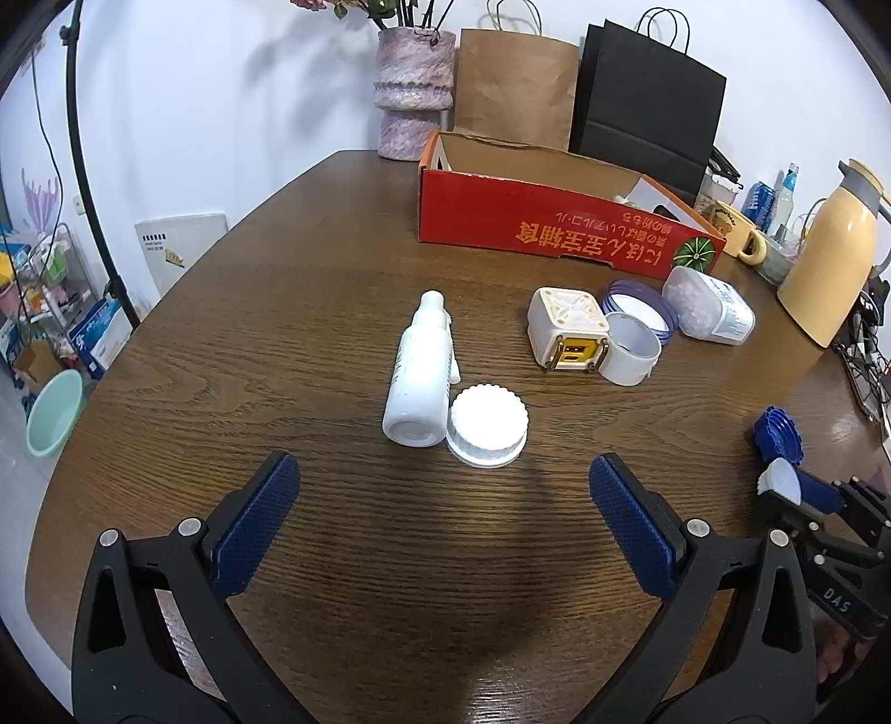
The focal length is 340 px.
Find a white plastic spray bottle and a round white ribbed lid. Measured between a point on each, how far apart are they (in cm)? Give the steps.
White plastic spray bottle: pixel (416, 416), depth ≈ 14.0 cm
Round white ribbed lid: pixel (487, 428), depth ≈ 15.0 cm
Difference across the image ≈ 3.2 cm
Depth difference = 15.0 - 14.0 = 1.0 cm
Total distance = √(difference across the image² + depth difference²) = √(3.2² + 1.0²) = 3.4 cm
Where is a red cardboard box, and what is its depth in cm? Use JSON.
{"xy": [484, 192], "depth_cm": 25.6}
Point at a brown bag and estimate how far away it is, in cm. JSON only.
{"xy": [515, 84], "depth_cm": 43.0}
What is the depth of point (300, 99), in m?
0.51
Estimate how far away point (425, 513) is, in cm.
13.6
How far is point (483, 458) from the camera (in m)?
0.15
